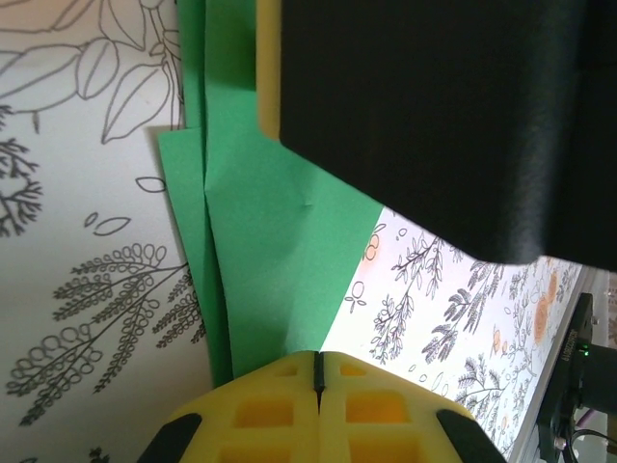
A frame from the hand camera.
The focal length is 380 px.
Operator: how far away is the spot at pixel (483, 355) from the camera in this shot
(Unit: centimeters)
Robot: ~21 cm.
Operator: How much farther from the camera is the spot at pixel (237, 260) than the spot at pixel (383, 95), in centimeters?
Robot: ~4 cm.
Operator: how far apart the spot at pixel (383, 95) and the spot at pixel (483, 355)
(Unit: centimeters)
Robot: ~20 cm.
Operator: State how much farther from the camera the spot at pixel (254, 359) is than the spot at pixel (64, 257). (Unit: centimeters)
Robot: ~3 cm.
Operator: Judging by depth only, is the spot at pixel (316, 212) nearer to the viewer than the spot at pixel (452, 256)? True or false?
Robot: True.
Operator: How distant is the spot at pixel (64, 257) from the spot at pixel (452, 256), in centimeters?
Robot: ~15 cm.
